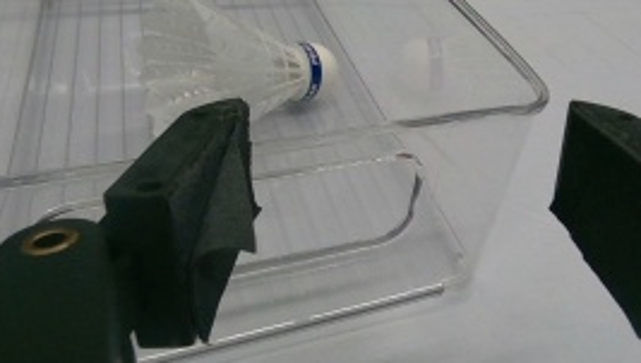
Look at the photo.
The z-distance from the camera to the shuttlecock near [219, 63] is 20.5 cm.
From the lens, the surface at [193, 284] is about 8.2 cm away.
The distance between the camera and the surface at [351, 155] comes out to 11.9 cm.
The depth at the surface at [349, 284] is 15.6 cm.
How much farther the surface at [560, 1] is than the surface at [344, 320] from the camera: 19.6 cm.
